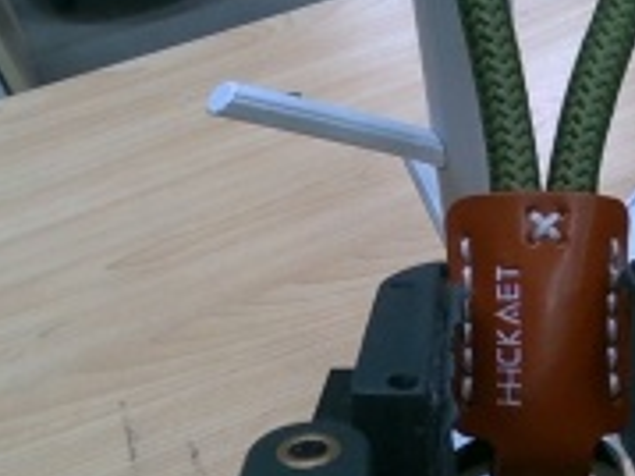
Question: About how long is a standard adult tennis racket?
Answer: A standard adult tennis racket is about 27 inches, or roughly 69 centimetres, long.

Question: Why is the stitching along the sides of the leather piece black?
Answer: It's actually white, not black.

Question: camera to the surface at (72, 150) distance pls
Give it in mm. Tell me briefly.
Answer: 442mm from the camera.

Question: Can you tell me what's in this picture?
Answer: A brown leather piece with white stitching and a green braided cord is close to the camera by a dark gripper, with a pale peg on an upright post and a light wooden table behind it.

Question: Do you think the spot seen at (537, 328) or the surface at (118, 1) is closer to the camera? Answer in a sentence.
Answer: The spot seen at (537, 328) is nearer.

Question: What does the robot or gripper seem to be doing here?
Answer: Possibly hanging something on a rack

